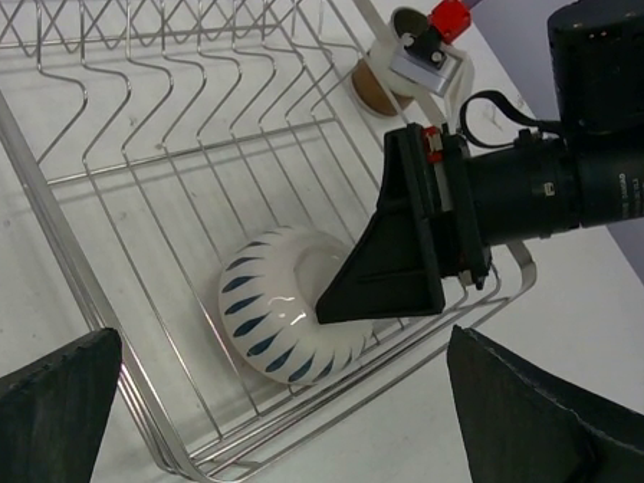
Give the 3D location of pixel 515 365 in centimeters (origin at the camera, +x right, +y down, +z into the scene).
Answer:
(4.0, 2.6, 11.4)

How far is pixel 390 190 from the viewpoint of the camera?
0.31 metres

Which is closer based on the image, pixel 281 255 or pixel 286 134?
pixel 281 255

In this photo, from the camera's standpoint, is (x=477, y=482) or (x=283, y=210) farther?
(x=283, y=210)

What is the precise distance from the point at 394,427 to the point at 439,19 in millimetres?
293

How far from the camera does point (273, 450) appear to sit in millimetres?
376

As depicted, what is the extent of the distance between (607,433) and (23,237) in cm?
36.3

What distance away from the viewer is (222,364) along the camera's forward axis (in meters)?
0.39

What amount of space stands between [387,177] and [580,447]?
0.23m

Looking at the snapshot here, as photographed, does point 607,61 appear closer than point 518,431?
No

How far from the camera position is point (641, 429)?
0.08m

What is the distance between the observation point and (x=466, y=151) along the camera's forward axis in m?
0.33

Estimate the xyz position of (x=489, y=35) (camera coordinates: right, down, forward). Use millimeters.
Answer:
(244, -301, 837)

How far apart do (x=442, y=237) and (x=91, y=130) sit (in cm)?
26.8

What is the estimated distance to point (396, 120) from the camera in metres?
0.60

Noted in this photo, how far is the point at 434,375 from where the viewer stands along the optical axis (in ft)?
1.57

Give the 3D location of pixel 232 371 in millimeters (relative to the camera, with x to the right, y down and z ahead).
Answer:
(-63, 91, 386)

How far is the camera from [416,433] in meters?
0.44

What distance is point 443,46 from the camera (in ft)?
1.08

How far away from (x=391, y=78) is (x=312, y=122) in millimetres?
88

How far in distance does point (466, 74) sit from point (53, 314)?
0.955 ft

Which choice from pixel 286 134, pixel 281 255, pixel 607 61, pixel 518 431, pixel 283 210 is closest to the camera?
pixel 518 431

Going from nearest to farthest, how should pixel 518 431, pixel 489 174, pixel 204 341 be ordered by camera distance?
pixel 518 431, pixel 489 174, pixel 204 341
